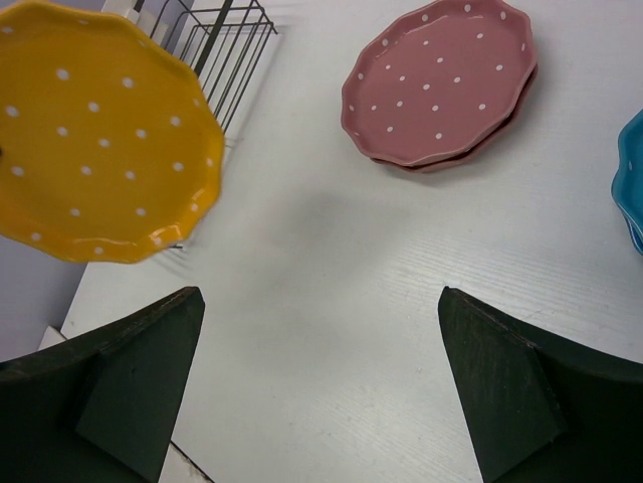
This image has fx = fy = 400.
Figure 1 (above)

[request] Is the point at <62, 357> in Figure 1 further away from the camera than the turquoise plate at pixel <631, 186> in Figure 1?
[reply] no
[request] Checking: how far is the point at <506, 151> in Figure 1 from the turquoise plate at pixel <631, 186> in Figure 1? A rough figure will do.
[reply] around 11 centimetres
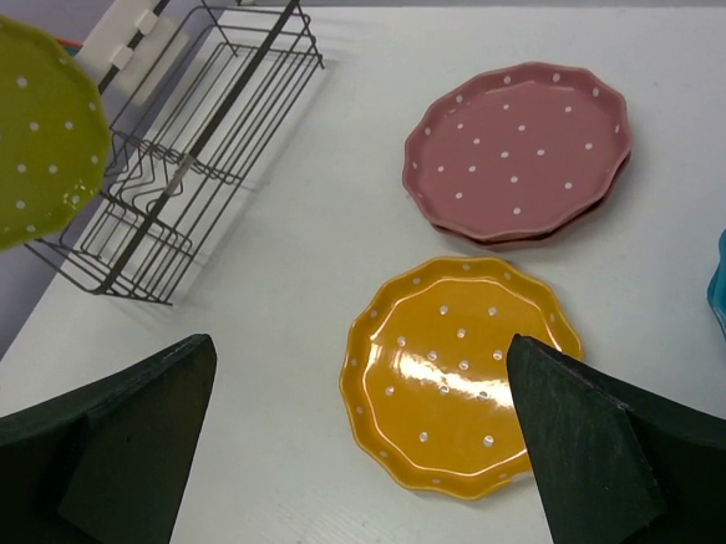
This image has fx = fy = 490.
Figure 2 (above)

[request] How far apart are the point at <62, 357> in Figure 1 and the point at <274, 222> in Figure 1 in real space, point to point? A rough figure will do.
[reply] around 43 centimetres
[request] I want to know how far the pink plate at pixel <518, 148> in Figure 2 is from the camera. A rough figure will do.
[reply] around 45 centimetres
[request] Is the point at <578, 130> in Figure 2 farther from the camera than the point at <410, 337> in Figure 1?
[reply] yes
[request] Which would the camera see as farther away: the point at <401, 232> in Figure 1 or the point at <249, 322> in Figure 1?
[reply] the point at <249, 322> in Figure 1
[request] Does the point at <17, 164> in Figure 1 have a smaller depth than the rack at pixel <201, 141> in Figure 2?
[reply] yes
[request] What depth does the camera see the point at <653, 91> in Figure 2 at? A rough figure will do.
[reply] around 44 centimetres
